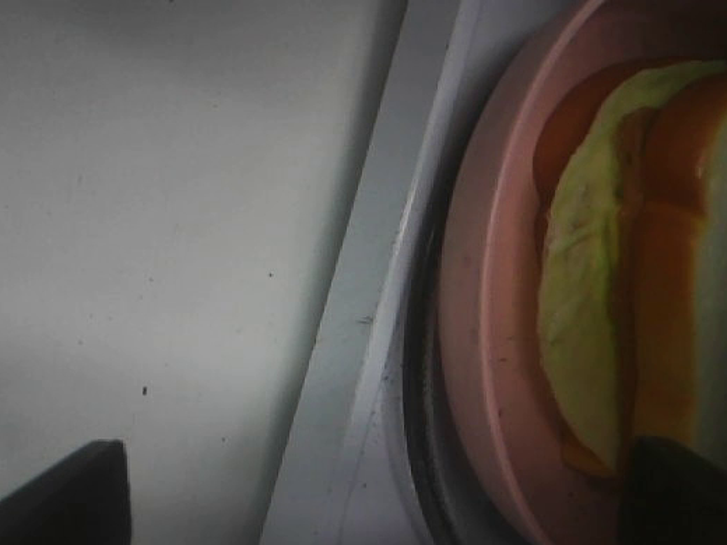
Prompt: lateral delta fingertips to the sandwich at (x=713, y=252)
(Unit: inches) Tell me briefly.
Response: Looks like 4.2 in to the right.

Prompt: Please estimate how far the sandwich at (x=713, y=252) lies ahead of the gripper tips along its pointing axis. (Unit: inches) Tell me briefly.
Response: 4.1 in ahead.

